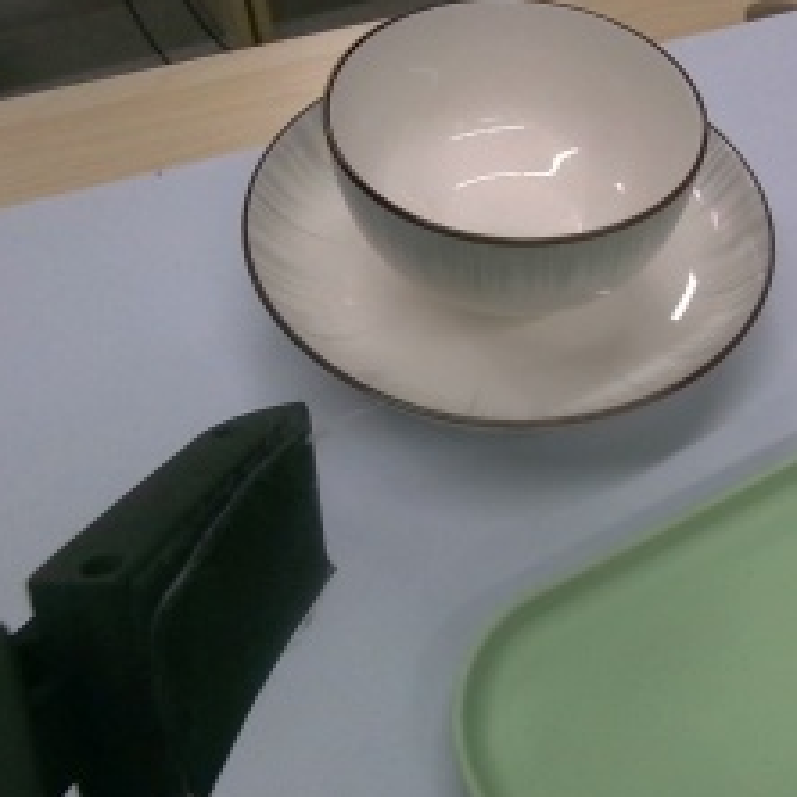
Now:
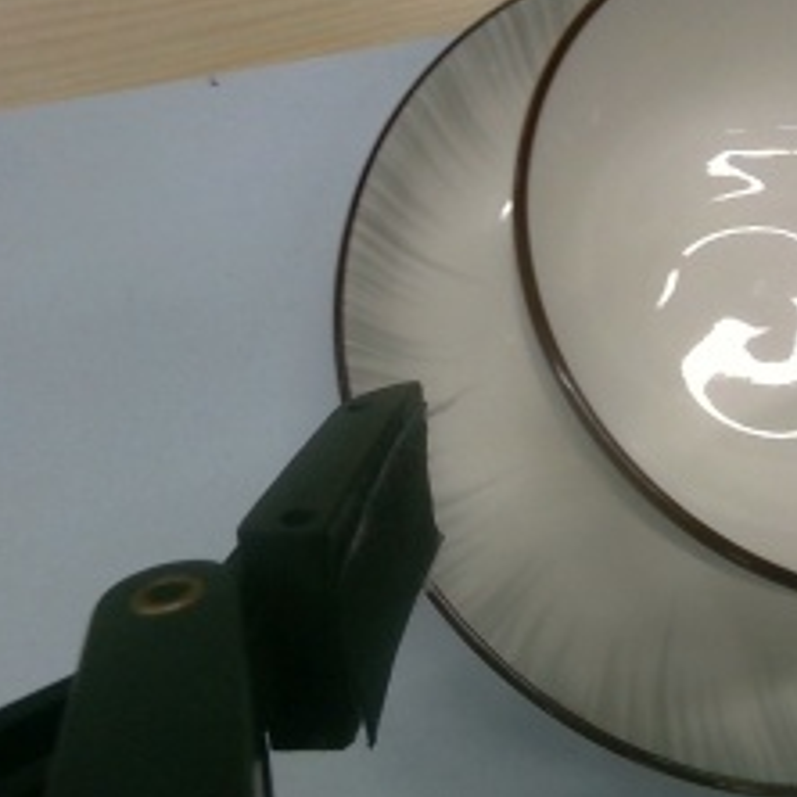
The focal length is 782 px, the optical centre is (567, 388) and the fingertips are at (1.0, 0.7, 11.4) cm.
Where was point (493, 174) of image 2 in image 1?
[335, 182]
